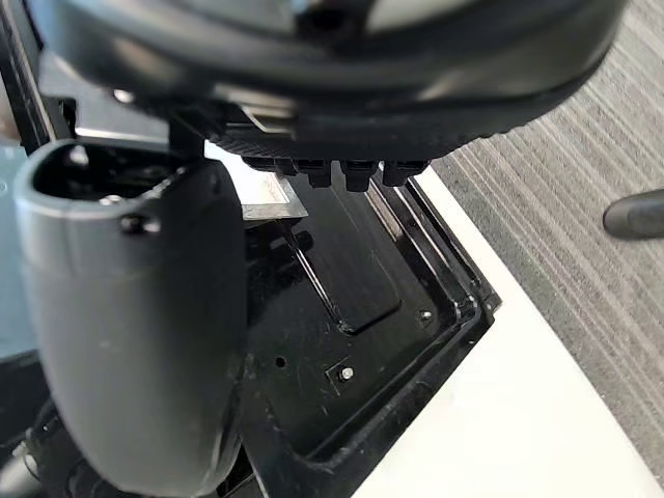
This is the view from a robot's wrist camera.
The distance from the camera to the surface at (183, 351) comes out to 5cm.
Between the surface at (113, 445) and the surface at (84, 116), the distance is 6cm.
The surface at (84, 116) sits 5cm from the camera.
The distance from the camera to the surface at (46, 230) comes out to 4cm.
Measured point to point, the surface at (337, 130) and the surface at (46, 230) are 5cm apart.
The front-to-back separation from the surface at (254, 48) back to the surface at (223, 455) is 3cm.
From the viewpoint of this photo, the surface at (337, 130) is 6cm away.
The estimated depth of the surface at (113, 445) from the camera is 5cm.
